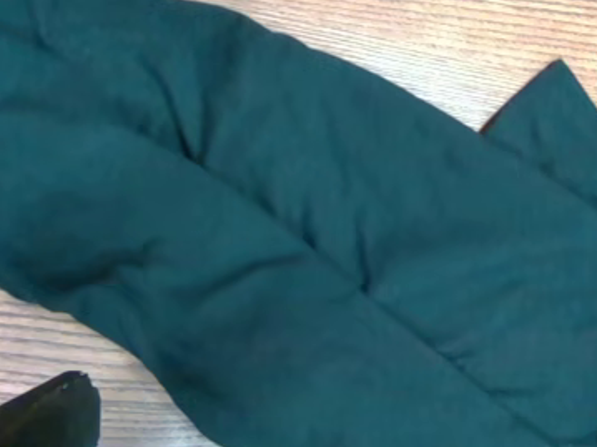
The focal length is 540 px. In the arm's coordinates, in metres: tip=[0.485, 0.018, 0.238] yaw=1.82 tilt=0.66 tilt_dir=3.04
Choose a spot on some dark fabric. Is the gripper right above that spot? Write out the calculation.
Dark fabric: at (394, 284)
Going straight down, the gripper lands at: (250, 329)
Offset right in the image ~ 0.092 m
Offset up in the image ~ 0.027 m
Image right, in the arm's axes = (cos(yaw), sin(yaw)) = (cos(1.82), sin(1.82)) = (-0.247, 0.969)
Image up, in the arm's axes = (-sin(yaw), cos(yaw)) = (-0.969, -0.247)
Move = offset right * image right + offset up * image up = 0.092 * (-0.247, 0.969) + 0.027 * (-0.969, -0.247) = (-0.049, 0.082) m
New position = tip + move = (0.485, 0.018) + (-0.049, 0.082) = (0.436, 0.100) m
Length of the move = sqrt((-0.049)**2 + 0.082**2) = 0.096 m
Lined up (within 0.02 m)? 0.096 >= 0.02, so no
